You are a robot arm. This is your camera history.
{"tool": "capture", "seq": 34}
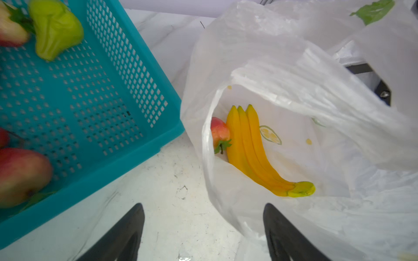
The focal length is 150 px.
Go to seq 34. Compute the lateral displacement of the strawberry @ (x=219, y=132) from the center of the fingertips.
Right by 3.3 cm.
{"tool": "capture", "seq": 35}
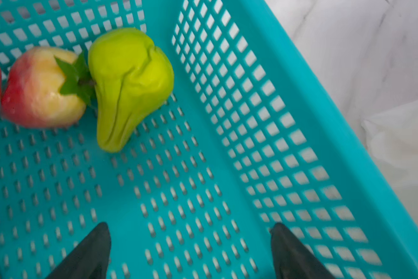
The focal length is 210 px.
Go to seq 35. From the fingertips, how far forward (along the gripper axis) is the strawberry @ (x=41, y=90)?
8.0 cm.
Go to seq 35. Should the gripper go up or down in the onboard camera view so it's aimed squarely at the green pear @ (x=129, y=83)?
Up.
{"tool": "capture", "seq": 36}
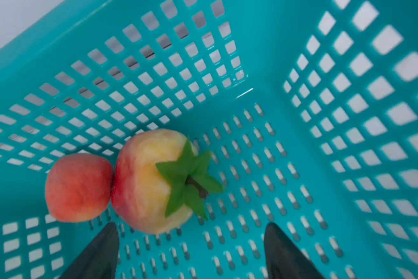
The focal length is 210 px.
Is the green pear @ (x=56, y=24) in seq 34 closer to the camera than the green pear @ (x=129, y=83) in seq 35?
Nope.
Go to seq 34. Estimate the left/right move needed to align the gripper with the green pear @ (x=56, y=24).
Left by 23.4 cm.
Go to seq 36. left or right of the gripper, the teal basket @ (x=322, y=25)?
Right.
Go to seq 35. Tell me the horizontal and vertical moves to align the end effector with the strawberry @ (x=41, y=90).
Left by 10.3 cm, then up by 3.4 cm.
